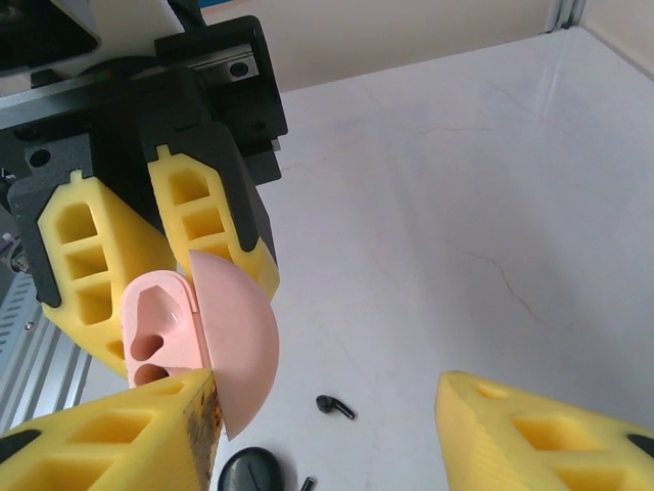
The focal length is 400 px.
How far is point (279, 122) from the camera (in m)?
0.152
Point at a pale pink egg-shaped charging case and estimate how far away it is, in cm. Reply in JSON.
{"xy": [219, 324], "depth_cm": 9.1}
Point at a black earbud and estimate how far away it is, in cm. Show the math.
Pixel: (325, 403)
Endpoints: (316, 402), (352, 410)
Size in pixels = √((352 − 316)² + (410 − 402)²) = 37 px
True size ≈ 2.9 cm
Depth = focal length × true size / size in pixels = 400 × 2.9 / 37 = 31.4 cm
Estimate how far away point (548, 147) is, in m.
0.475
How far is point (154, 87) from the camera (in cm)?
11.8
